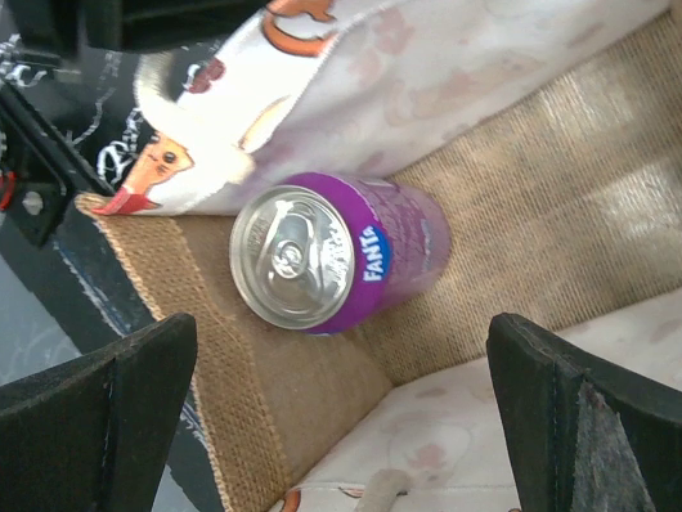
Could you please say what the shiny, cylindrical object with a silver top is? A Fanta can
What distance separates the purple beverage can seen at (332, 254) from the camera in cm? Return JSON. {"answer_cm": 18.2}
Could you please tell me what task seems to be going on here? Handling an item in a fabric bag
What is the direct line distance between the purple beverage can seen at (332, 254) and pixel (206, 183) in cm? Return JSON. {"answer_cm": 5.4}
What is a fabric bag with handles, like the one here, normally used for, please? Carrying things
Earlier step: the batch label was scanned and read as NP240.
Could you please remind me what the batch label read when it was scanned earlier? The batch label read NP240.
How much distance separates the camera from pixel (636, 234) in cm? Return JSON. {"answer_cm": 23.0}
